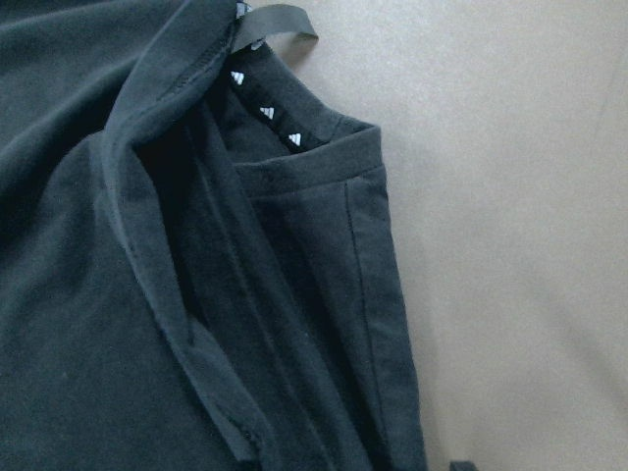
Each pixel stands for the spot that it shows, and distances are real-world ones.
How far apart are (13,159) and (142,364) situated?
102mm

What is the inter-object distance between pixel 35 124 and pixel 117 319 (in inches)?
3.54

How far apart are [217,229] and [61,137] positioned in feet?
0.27

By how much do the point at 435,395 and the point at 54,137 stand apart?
182 millimetres

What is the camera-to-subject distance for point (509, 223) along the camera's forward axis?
17.1 cm

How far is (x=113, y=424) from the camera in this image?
171mm

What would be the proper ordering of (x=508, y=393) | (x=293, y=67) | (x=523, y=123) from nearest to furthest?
(x=508, y=393) < (x=523, y=123) < (x=293, y=67)

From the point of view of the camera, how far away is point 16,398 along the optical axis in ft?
0.58

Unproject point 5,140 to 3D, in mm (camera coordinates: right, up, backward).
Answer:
(-140, 42, -204)

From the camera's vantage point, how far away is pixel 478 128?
18.3 cm

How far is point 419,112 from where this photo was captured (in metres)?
0.19

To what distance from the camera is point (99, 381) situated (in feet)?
0.58

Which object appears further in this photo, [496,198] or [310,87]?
[310,87]

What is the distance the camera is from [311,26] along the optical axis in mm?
204

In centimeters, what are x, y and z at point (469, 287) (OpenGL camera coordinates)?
(5.7, -2.0, -16.8)

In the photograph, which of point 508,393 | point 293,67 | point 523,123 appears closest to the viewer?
point 508,393

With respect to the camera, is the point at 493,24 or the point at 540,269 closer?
the point at 540,269

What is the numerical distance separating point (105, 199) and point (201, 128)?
49 mm

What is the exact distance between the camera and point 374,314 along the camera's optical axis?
0.518ft

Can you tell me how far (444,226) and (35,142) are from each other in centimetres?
17.1

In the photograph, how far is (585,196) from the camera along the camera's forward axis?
6.68 inches

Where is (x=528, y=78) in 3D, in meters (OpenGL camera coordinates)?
(0.087, 0.063, -0.185)

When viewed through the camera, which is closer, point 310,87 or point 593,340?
point 593,340
